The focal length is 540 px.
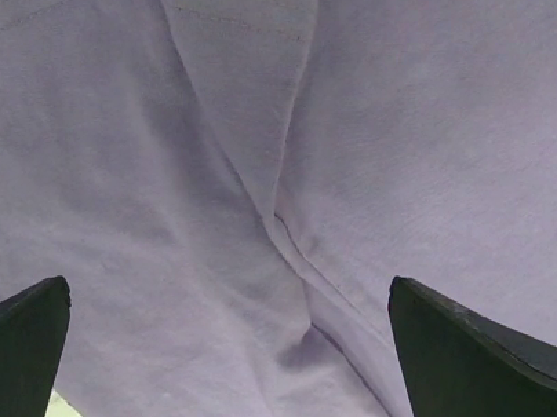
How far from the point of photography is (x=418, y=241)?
0.613ft

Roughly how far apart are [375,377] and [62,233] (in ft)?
0.43

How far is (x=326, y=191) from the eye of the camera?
0.17 meters

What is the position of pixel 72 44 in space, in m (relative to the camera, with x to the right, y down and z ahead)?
(-0.054, -0.043, 0.138)

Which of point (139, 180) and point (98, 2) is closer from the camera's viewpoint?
point (98, 2)

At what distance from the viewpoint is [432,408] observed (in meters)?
0.12

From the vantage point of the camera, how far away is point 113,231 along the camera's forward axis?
169 mm

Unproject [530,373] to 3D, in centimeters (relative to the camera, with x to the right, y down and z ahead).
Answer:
(3.8, 2.5, 8.4)

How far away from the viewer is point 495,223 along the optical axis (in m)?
0.19

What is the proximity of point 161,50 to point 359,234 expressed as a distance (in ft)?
0.28

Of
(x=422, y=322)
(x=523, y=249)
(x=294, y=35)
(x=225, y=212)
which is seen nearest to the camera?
(x=422, y=322)

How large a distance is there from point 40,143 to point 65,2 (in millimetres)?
40

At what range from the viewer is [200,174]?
0.16 meters

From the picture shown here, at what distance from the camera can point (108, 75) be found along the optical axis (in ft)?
0.47

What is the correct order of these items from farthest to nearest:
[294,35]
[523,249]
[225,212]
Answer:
[523,249]
[225,212]
[294,35]

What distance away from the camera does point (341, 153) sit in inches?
6.59

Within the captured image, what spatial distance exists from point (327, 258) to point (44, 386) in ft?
0.32

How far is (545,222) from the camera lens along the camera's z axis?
19.1cm

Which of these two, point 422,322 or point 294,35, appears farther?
point 294,35

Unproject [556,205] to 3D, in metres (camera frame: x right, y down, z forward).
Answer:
(0.093, -0.001, 0.188)

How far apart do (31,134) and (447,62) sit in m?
0.12

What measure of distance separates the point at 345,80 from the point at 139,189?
69 mm

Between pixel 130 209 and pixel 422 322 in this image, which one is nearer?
pixel 422 322
